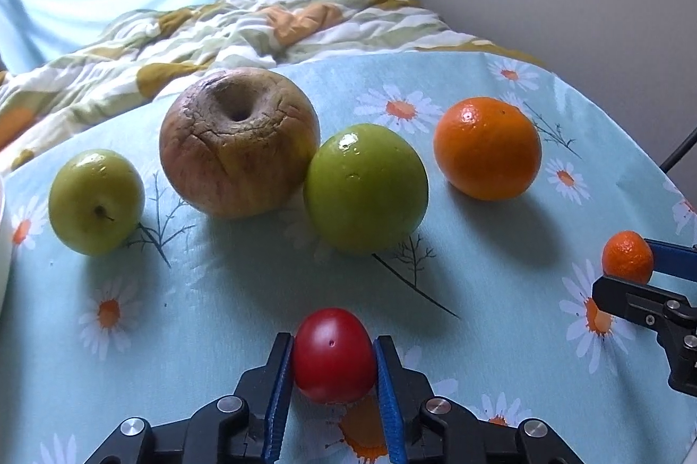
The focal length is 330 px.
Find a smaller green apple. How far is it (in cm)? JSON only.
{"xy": [96, 198], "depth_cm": 11.7}
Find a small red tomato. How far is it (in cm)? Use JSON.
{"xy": [335, 368], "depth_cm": 10.2}
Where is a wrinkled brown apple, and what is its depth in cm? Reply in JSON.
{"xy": [241, 133], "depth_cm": 11.2}
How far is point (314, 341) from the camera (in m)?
0.108
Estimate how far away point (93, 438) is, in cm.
10.2
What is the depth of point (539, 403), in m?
0.116
